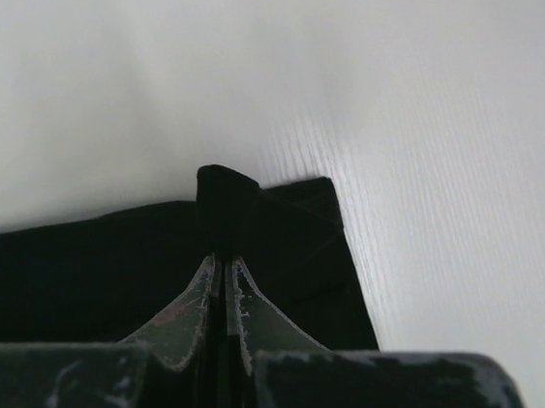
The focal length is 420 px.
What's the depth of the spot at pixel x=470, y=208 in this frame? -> It's 0.275 m away.
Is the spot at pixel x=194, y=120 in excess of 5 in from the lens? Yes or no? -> yes
